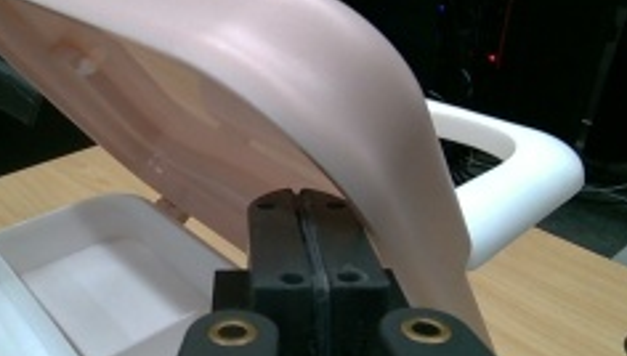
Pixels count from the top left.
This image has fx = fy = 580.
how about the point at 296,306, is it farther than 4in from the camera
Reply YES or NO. NO.
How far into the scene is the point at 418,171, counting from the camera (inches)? 3.8in.
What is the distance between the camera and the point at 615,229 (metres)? 1.775m.
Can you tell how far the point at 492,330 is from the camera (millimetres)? 418mm.
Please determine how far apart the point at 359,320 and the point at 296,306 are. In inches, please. 0.3in.
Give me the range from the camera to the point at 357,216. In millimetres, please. 96mm.
